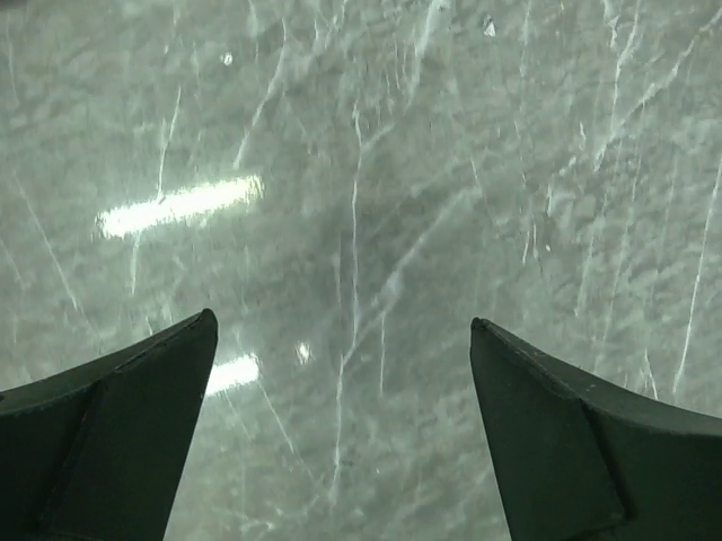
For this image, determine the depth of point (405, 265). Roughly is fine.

12 inches

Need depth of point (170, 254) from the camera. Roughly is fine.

11 inches

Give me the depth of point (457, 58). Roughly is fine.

12 inches

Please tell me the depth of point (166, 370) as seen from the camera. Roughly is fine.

4 inches

